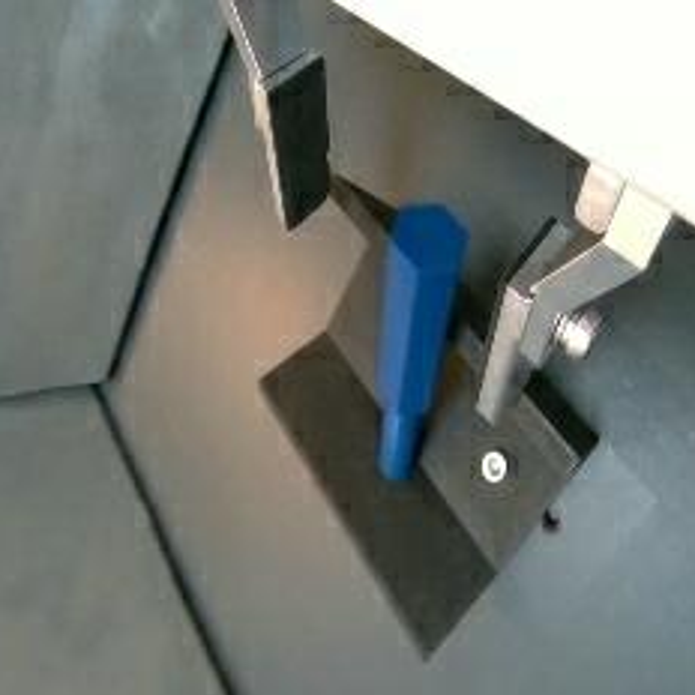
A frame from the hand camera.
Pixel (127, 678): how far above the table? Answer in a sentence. Relative to the table, the height of pixel (127, 678) is 4 cm.
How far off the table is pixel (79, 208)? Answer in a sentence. Pixel (79, 208) is 4 cm above the table.
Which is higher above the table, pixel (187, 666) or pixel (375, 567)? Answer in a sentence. Of pixel (187, 666) and pixel (375, 567), pixel (375, 567) is higher.
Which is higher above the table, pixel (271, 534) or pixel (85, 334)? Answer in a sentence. Of pixel (271, 534) and pixel (85, 334), pixel (85, 334) is higher.
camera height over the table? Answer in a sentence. The lens's height over the table is 20 cm.
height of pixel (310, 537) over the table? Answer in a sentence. Relative to the table, the height of pixel (310, 537) is 0 cm.
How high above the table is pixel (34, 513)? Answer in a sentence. Relative to the table, the height of pixel (34, 513) is 5 cm.
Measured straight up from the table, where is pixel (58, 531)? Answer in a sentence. Measured up from the table, pixel (58, 531) is at 4 cm.
